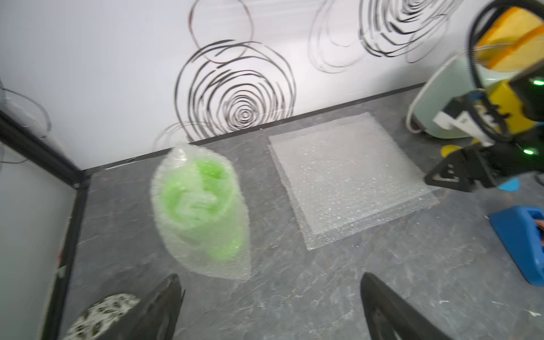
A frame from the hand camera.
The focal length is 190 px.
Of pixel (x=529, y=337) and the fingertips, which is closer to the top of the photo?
The fingertips

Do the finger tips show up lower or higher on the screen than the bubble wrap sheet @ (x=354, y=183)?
Lower

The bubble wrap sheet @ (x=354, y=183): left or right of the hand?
Right

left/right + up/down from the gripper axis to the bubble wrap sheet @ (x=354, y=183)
Right 183 mm, then down 121 mm

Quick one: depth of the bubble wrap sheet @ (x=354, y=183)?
413 mm

